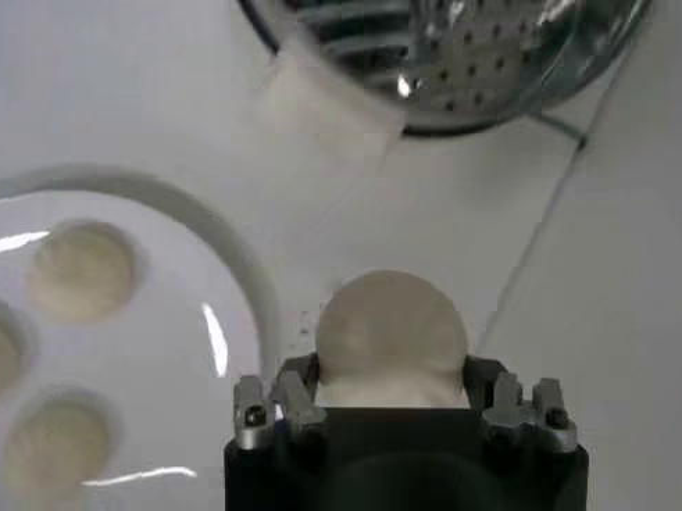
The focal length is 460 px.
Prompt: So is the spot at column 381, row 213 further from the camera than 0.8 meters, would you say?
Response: no

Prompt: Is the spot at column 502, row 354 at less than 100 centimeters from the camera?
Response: yes

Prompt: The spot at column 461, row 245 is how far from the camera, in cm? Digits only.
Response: 53.8

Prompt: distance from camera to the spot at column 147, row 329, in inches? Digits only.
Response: 18.5

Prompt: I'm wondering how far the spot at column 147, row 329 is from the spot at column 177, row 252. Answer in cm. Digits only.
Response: 8.5

